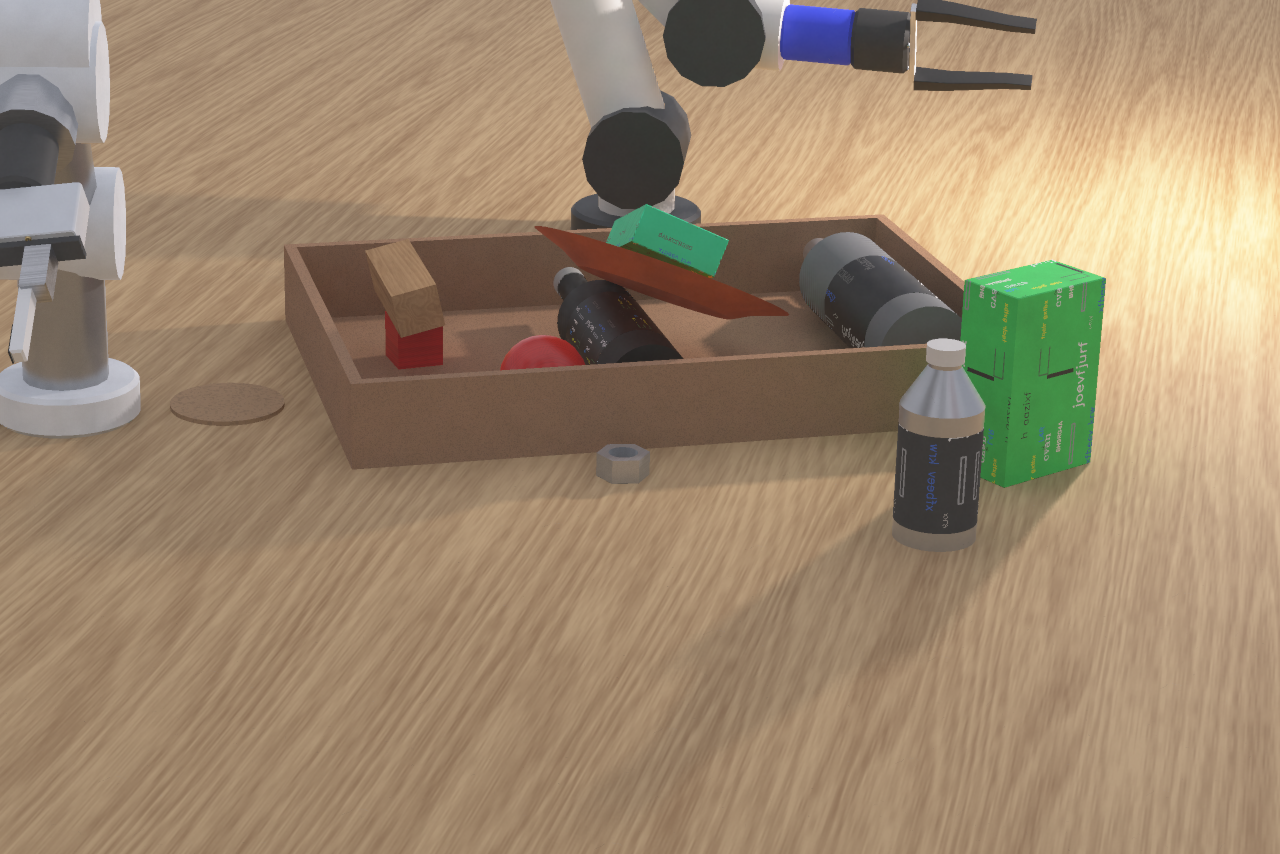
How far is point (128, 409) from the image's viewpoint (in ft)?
7.833

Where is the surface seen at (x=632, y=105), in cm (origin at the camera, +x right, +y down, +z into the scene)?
(-0.8, -32.9, 286.4)

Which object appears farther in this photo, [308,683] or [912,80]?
[912,80]

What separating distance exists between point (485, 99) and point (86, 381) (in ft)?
4.017

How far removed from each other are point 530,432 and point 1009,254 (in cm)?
78.5

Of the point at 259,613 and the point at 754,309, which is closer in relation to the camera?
the point at 259,613

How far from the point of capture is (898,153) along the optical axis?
3310 millimetres

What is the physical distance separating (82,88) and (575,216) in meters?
0.845

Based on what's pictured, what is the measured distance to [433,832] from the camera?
68.40 inches

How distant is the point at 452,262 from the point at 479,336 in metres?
0.095

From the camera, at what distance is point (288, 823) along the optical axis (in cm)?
174.4

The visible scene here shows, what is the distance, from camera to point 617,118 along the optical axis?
112.22 inches

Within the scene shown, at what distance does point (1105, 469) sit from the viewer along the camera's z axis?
92.63 inches

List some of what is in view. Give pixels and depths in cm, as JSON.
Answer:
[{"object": "bottle", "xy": [870, 295], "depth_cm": 252.6}, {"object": "box", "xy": [1034, 366], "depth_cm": 228.5}]

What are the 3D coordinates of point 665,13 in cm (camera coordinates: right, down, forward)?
(2.6, -42.3, 286.1)

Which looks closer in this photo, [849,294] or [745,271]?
[849,294]

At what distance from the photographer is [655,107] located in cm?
287.9

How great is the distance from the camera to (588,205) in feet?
9.651
